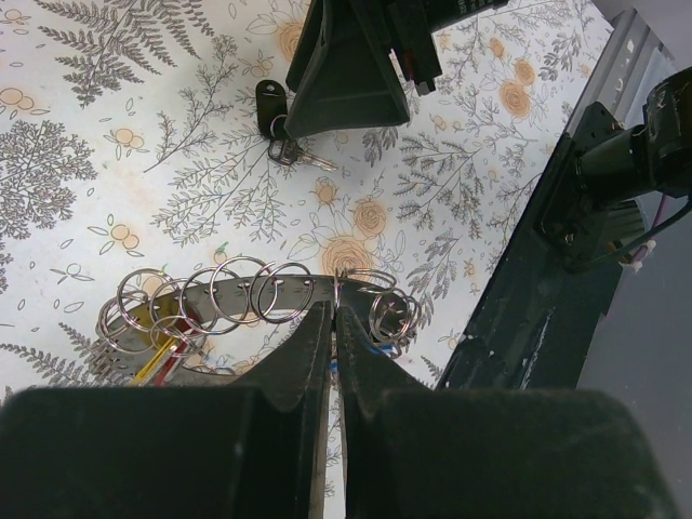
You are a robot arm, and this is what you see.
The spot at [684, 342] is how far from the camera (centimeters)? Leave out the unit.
45.1
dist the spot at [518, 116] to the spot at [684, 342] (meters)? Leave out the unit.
0.304
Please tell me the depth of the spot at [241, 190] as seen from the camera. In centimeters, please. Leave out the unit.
28.1
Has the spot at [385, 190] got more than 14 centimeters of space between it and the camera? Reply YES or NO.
YES
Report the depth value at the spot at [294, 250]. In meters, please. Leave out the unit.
0.287
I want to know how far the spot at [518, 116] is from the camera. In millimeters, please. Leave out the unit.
413
